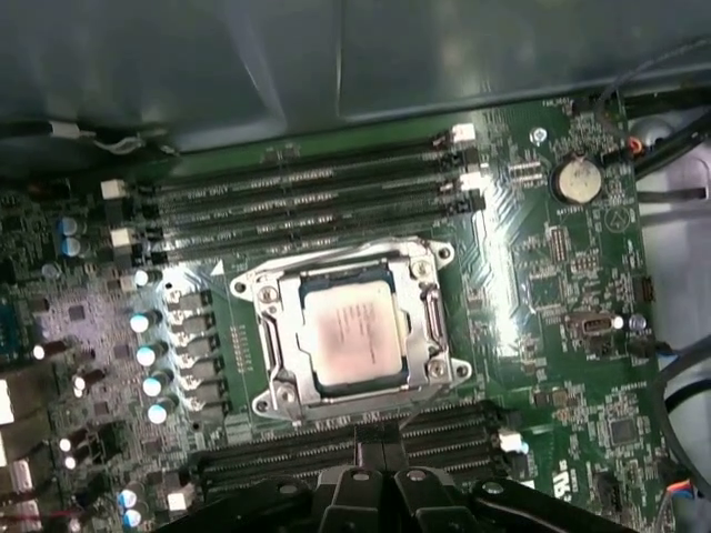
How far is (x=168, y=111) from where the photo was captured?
0.155 metres

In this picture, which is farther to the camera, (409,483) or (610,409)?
(610,409)

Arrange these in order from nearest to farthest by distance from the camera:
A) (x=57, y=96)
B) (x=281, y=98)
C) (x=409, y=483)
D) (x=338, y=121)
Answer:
1. (x=409, y=483)
2. (x=57, y=96)
3. (x=281, y=98)
4. (x=338, y=121)

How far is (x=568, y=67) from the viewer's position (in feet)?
0.562

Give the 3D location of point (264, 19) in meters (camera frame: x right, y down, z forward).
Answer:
(-0.021, -0.060, 0.104)

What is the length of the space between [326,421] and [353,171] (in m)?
0.115

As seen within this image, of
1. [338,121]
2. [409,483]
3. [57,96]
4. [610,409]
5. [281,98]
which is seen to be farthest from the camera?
[610,409]

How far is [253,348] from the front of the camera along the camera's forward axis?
20.2 centimetres

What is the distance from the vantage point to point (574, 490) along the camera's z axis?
21.2 cm

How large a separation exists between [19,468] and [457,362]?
195 millimetres

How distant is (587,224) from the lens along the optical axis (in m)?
0.206

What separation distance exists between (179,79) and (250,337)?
0.112 meters

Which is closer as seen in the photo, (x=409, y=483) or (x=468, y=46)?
(x=409, y=483)

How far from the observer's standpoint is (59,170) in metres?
0.190

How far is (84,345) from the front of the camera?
19.8 cm

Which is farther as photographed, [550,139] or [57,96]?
[550,139]

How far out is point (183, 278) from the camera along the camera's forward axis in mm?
199

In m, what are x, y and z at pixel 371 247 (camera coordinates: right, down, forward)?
(0.008, -0.011, 0.199)

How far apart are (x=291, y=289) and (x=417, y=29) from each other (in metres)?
0.115

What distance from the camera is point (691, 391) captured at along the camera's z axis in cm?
21.7

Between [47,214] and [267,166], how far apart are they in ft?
0.330

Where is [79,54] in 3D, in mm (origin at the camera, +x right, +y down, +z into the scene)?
(-68, -54, 108)

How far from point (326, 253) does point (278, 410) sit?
2.96 inches
